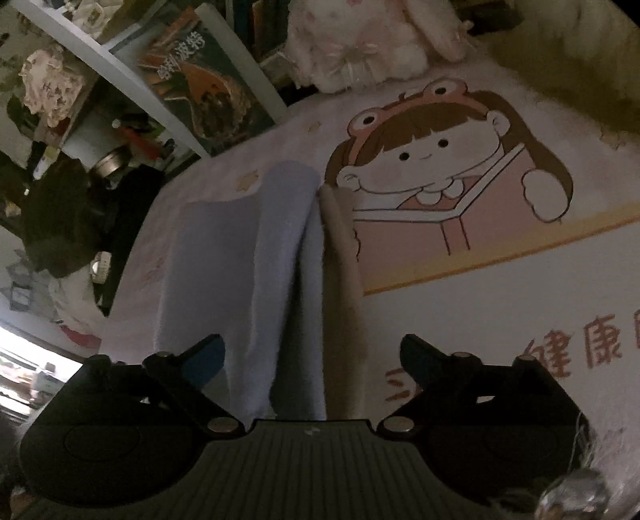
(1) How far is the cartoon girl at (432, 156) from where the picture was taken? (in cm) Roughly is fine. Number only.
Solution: 22
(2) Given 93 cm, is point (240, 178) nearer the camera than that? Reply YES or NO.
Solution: YES
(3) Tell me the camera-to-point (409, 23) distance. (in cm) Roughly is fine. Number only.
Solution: 23
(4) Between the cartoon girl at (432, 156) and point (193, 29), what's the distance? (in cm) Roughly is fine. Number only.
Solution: 36
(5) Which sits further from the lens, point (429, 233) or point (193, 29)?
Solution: point (193, 29)
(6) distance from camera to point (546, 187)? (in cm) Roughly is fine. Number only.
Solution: 15
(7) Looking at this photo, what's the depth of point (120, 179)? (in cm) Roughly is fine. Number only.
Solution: 65
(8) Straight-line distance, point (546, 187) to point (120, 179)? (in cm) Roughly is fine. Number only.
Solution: 84
